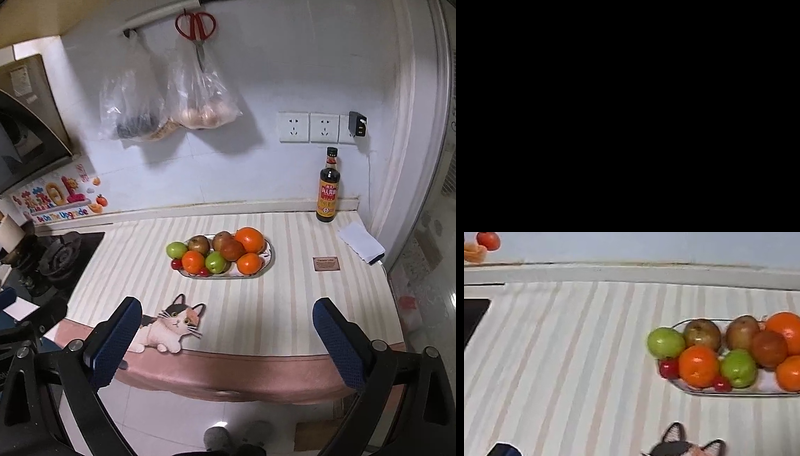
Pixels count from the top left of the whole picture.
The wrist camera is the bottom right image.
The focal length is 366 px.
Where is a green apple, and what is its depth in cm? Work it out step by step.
Position in the image: (666, 343)
Edges: (647, 345), (684, 340)
Size in the image = sqrt((684 - 647)**2 + (345 - 340)**2) = 37 px
Physical size ~ 5.8 cm
Distance = focal length * physical size / size in the image = 366 * 5.8 / 37 = 57.4 cm
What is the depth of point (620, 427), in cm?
53.0
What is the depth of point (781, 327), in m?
0.566
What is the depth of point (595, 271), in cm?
74.8
